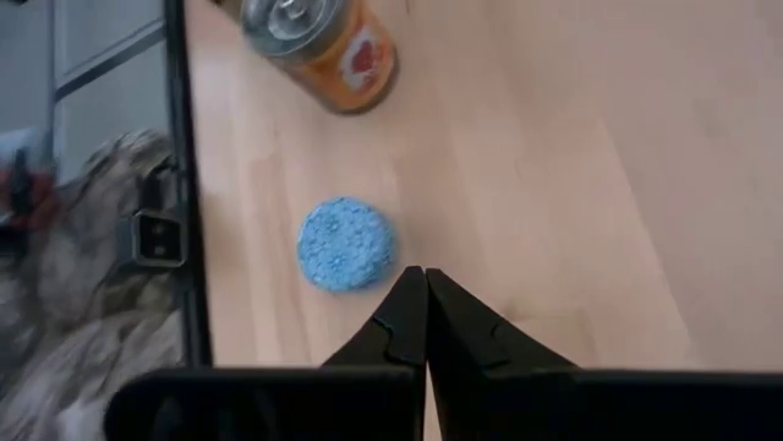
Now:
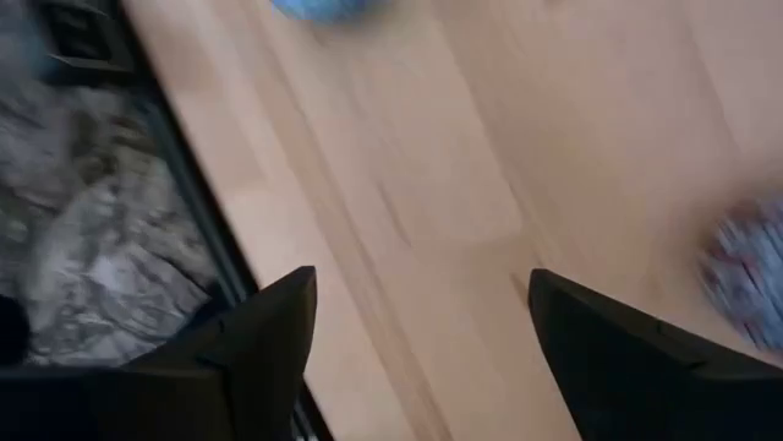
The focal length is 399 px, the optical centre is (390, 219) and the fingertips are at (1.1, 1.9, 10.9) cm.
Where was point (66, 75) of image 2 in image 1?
[136, 268]
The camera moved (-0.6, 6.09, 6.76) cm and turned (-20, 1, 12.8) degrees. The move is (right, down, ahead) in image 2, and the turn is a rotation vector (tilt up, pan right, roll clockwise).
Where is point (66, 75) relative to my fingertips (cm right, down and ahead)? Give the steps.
In image 1: (136, 268)
Lens distortion: small
Without the rotation = (136, 268) rotated by (20, -1, -12.8) degrees = (129, 185)
Disparity in y = 185 − 75 = 110 px
Pixels from centre = 185 − 219 = -34 px
Depth = (focal length × move down − pixels from centre × move ahead) / disparity = (399 × 6.09 − (-34) × 6.76) / 110 = (2429.91 − (-229.84)) / 110 = 2659.75 / 110 = 24.2 cm
Right of the camera ≈ -19.9 cm
Down from the camera ≈ -8.8 cm
Offset = (right, down, depth) − fingertips = (-19.9, -8.8, 24.2) − (1.1, 1.9, 10.9) = (-21.0, -10.7, 13.3) cm
Between the fingers? no
